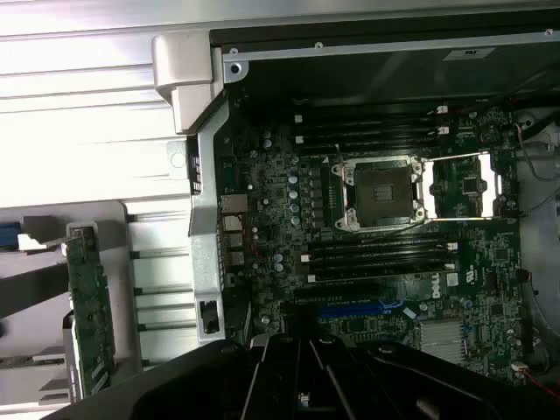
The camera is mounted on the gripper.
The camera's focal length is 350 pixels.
please estimate depth for the point at (192, 198)
I need it in centimetres. Leave out the unit.
Answer:
21.7
Say the depth of the thin green circuit card at (87, 298). I need it in centimetres. Leave out the unit.
Answer:
30.5
Give me the range from the camera to the point at (270, 143). I need it in centimetres. Leave out the unit.
Answer:
34.4
how far away is the point at (157, 119) from the camera in this shot
I need it in centimetres. Leave out the unit.
Answer:
36.5
